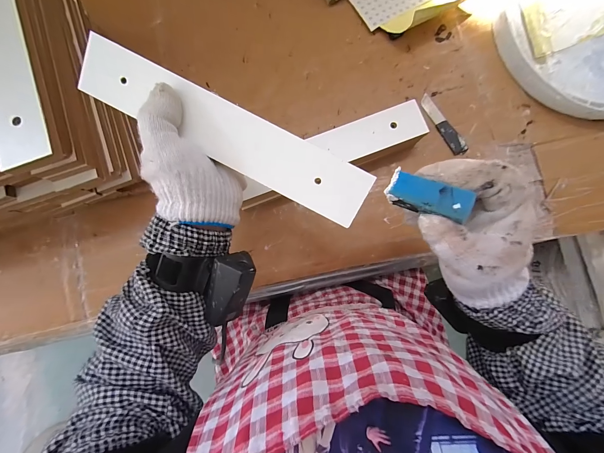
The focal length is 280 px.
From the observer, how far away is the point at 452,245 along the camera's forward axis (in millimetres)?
204

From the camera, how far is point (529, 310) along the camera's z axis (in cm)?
24.1

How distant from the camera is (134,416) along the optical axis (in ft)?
0.745

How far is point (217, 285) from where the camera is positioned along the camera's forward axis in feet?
0.785

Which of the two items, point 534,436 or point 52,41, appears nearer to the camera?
point 534,436

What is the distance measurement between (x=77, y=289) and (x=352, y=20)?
58.9 centimetres

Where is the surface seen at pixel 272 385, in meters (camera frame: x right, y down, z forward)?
(-0.020, 0.107, 0.187)

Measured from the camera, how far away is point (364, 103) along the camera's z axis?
16.76 inches

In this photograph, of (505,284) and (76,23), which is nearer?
(505,284)

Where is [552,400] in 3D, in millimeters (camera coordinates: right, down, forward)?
(225, 156, 249)

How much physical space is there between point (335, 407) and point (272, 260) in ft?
0.842

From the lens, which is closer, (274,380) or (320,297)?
(274,380)

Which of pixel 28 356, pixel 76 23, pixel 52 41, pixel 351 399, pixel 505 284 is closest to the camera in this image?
pixel 351 399

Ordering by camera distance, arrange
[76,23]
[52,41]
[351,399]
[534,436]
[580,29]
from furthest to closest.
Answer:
[580,29] > [76,23] > [52,41] > [534,436] > [351,399]

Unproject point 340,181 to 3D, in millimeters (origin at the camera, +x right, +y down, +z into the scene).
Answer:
(32, -38, 235)

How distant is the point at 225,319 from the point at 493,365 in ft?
0.852

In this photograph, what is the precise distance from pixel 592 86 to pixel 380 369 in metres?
0.532

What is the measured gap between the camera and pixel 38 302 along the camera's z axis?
414 millimetres

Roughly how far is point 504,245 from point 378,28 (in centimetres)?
39.2

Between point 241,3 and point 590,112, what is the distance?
21.81 inches

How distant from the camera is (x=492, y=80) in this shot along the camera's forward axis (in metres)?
0.424

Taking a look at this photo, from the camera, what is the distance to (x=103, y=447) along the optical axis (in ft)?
0.658

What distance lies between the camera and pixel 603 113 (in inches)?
15.45
